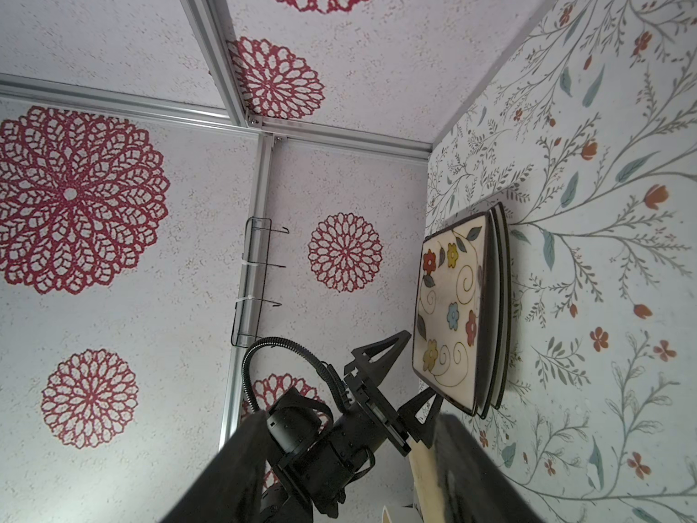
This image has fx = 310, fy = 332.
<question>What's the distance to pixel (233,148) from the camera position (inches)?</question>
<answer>Pixel (233,148) has a depth from the camera of 26.7 inches.</answer>
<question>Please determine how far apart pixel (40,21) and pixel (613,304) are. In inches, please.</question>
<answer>Straight-line distance, pixel (40,21) to pixel (613,304): 32.0 inches.</answer>
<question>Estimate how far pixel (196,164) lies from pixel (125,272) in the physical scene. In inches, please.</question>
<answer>A string stretched from pixel (125,272) to pixel (196,164) would measure 9.9 inches.</answer>
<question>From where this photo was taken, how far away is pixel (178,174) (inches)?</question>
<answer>From the viewpoint of this photo, pixel (178,174) is 25.9 inches away.</answer>
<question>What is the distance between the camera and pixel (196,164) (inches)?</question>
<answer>Relative to the camera, pixel (196,164) sits at a depth of 26.2 inches.</answer>
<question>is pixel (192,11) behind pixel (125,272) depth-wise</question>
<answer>No.</answer>
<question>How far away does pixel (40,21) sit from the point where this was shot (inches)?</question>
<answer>The estimated depth of pixel (40,21) from the camera is 18.7 inches.</answer>
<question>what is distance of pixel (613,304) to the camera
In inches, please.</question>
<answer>From where the picture was taken, pixel (613,304) is about 9.1 inches away.</answer>
